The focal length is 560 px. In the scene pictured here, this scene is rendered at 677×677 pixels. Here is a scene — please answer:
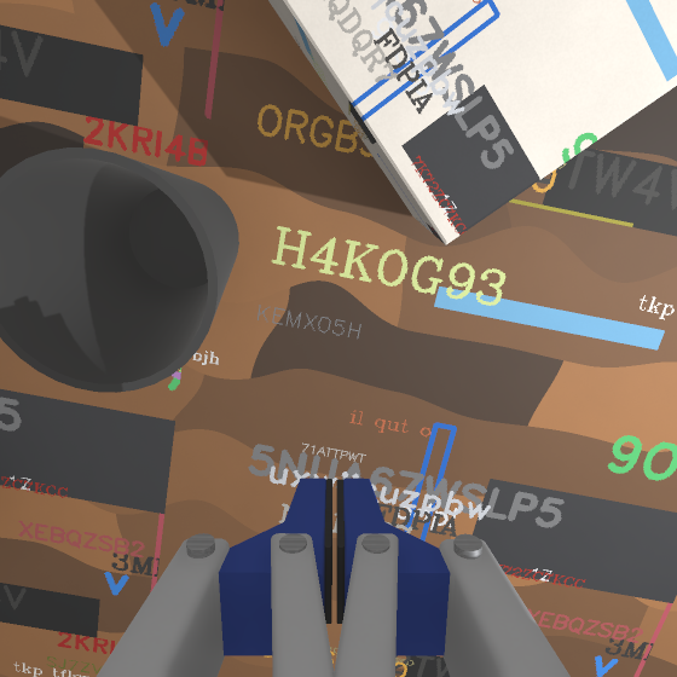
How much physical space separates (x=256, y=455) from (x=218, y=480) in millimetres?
27

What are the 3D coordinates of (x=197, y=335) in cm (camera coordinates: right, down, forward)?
(-4.4, -0.1, 17.6)

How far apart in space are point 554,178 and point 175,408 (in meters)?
0.214

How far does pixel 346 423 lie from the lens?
29.0 cm

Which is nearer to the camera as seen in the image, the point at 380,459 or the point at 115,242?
the point at 115,242

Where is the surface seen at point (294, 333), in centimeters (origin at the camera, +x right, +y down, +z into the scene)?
(-2.2, -0.3, 27.6)

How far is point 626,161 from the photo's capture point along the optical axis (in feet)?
0.816

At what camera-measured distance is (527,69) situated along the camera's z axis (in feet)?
0.510

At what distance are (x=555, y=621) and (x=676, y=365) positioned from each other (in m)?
0.164

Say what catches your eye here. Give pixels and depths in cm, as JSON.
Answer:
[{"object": "cup", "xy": [109, 267], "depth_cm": 24.0}]

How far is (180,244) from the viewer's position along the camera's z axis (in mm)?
259

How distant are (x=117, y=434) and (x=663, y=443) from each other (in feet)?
0.932

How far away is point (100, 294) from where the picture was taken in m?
0.227

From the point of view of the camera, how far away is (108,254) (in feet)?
0.791

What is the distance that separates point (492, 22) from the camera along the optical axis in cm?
15.2

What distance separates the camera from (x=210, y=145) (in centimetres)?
25.0

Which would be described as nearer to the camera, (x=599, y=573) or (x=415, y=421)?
(x=415, y=421)

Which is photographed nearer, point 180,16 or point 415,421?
point 180,16
